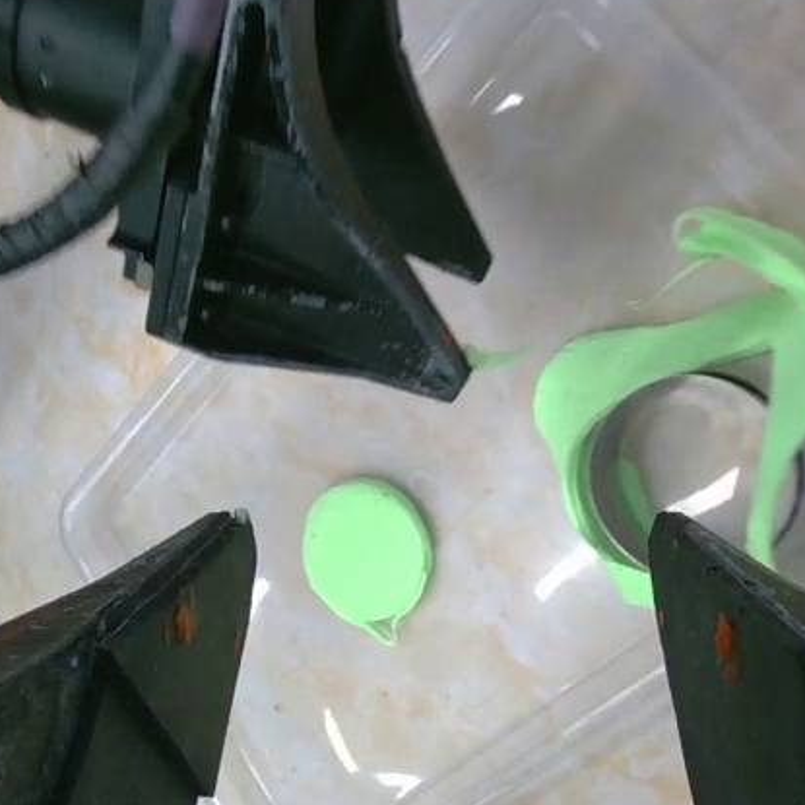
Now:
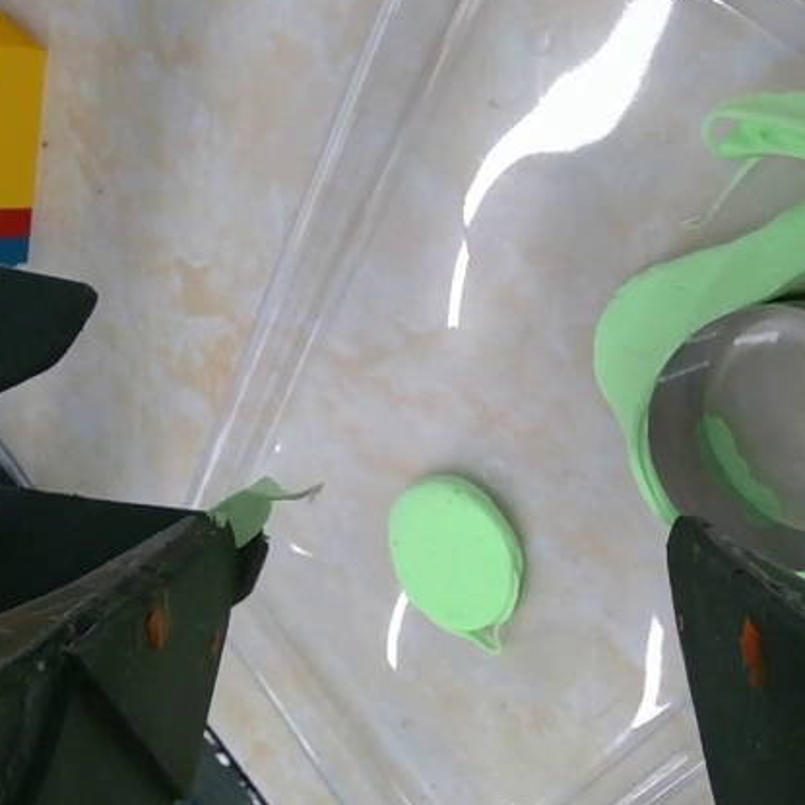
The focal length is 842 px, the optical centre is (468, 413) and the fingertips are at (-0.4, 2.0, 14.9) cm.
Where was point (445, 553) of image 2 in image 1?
[359, 549]
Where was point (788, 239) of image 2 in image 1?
[713, 329]
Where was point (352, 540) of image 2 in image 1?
[262, 527]
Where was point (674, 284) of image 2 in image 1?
[616, 348]
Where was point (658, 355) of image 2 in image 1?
[596, 403]
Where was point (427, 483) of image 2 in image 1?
[355, 484]
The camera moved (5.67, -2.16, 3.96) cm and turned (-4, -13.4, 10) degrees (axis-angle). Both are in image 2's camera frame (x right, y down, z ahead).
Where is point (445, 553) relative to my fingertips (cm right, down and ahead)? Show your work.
Match in image 1: (359, 549)
Lens distortion: small
Without the rotation = (359, 549) rotated by (4, 13.4, -10) degrees = (576, 489)
Disparity in x = 576 − 445 = 131 px
Pixels from centre = 576 − 468 = 108 px
Depth = (focal length × move right − pixels from centre × move ahead) / disparity = (842 × 5.67 − 108 × 3.96) / 131 = (4774.14 − 427.68) / 131 = 4346.46 / 131 = 33.2 cm
Right of the camera = (x − centre x) × depth / focal length = (445 − 468) × 33.2 / 842 = -0.9 cm
Down from the camera = (y − centre y) × depth / focal length = (553 − 413) × 33.2 / 842 = 5.5 cm
From the fingertips = (right, down, depth) − fingertips = (-0.9, 5.5, 33.2) − (-0.4, 2.0, 14.9) = (-0.5, 3.5, 18.3) cm
Between the fingers? no
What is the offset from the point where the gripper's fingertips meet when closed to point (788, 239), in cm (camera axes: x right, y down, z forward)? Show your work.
Match in image 1: (713, 329)
Lens distortion: small
Without the rotation = (713, 329) rotated by (4, 13.4, -10) degrees = (923, 193)
Disparity in x = 923 − 788 = 135 px
Pixels from centre = 923 − 468 = 455 px
Depth = (focal length × move right − pixels from centre × move ahead) / disparity = (842 × 5.67 − 455 × 3.96) / 135 = (4774.14 − 1801.8) / 135 = 2972.34 / 135 = 22.0 cm
Right of the camera = (x − centre x) × depth / focal length = (788 − 468) × 22.0 / 842 = 8.4 cm
Down from the camera = (y − centre y) × depth / focal length = (239 − 413) × 22.0 / 842 = -4.5 cm
From the fingertips = (right, down, depth) − fingertips = (8.4, -4.5, 22.0) − (-0.4, 2.0, 14.9) = (8.8, -6.5, 7.1) cm
Between the fingers? no
